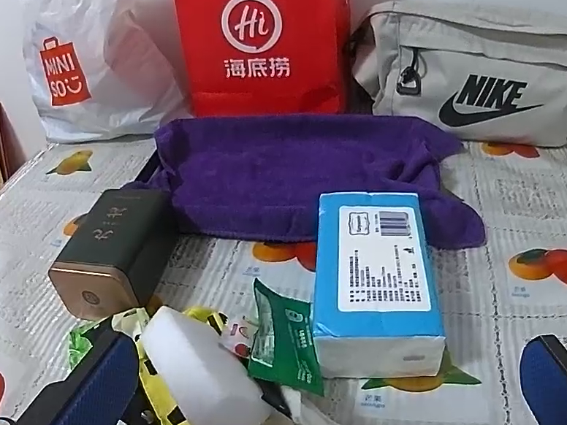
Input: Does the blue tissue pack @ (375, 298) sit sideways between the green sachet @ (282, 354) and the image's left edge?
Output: No.
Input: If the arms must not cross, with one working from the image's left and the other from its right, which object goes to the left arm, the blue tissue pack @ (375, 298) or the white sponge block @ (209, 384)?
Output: The white sponge block.
